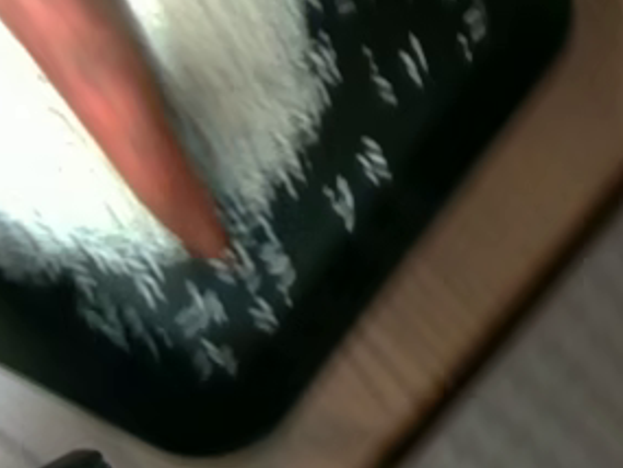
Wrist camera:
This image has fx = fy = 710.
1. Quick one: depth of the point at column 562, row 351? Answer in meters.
About 0.28 m
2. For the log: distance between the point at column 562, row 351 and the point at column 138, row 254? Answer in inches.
About 6 in
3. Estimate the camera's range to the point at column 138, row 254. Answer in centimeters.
About 23 cm
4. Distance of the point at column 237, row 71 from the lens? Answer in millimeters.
About 229 mm
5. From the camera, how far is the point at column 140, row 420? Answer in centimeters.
About 23 cm
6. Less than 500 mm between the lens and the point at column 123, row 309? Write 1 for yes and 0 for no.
1
